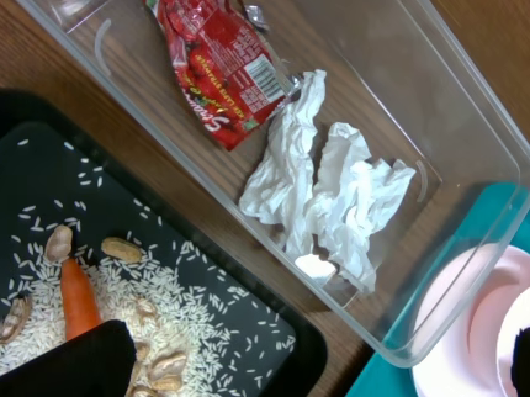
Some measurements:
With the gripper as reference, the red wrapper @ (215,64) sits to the left.
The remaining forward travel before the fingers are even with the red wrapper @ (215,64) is 22.3 cm.
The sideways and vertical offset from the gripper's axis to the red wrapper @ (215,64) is 7.7 cm left and 3.5 cm up.
